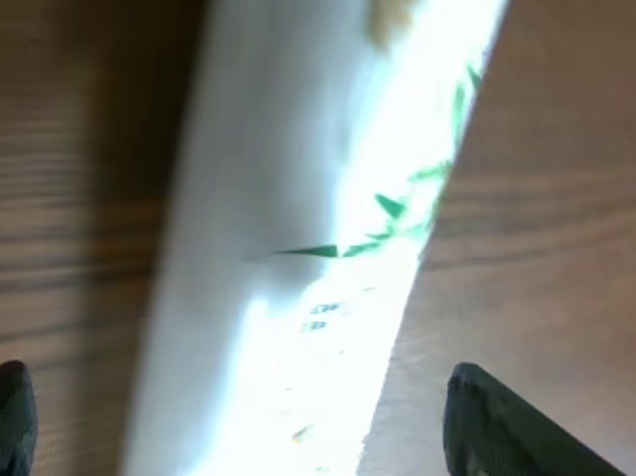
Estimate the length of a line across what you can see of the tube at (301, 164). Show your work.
Real size ≈ 5.5 cm
Opposite edges: (185, 135), (436, 199)
Size in pixels = sqrt((436 - 185)^2 + (199 - 135)^2) = 259 px
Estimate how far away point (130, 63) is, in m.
0.128
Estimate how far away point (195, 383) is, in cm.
13.6
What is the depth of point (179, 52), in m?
0.132
